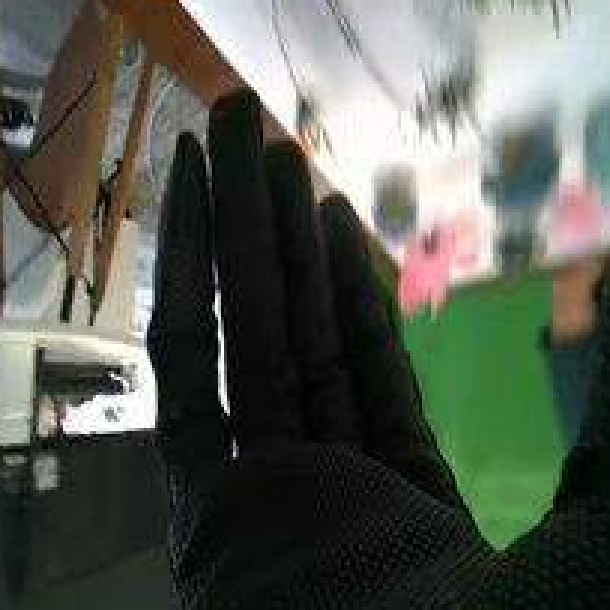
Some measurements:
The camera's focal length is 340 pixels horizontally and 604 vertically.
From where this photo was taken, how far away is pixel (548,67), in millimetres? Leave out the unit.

173

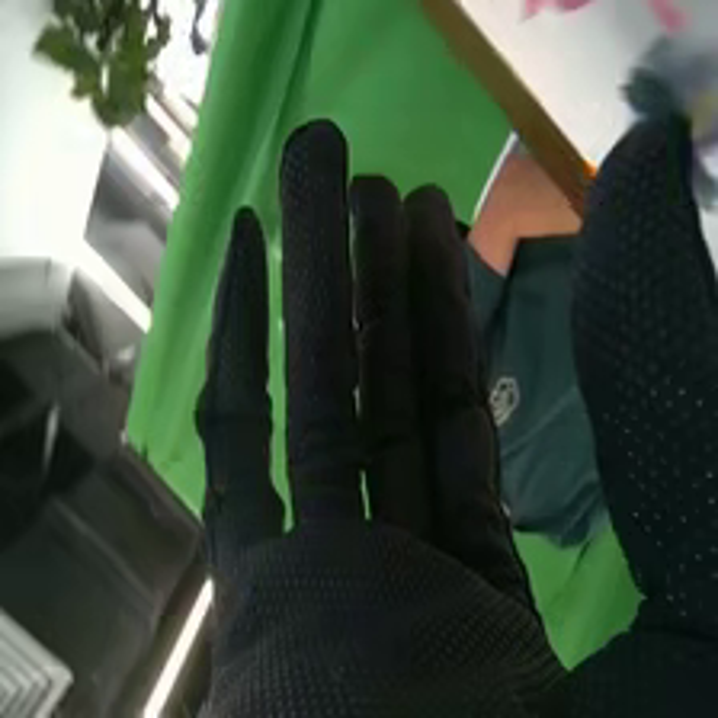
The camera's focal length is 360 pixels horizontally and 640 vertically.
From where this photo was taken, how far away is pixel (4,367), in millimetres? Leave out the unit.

2328

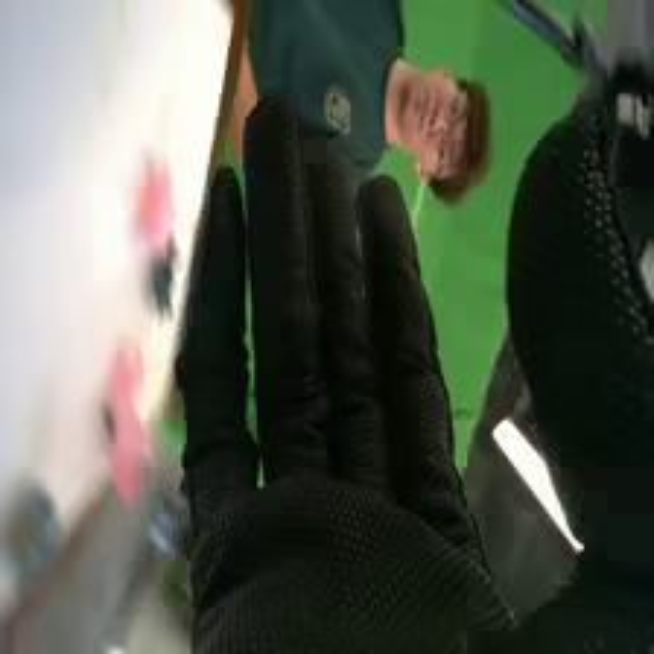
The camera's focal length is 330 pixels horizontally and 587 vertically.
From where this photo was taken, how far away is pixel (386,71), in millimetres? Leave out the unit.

894

